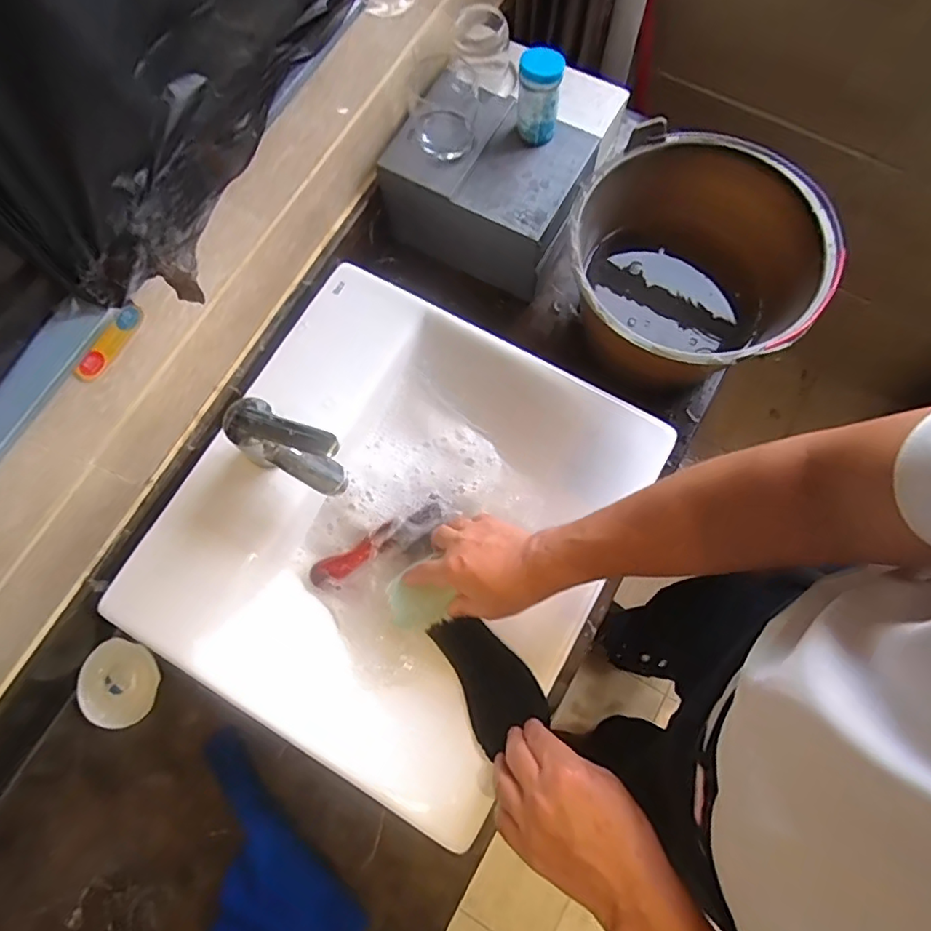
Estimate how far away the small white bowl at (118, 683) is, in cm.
66.3
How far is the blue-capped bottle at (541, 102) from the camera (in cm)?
65.8
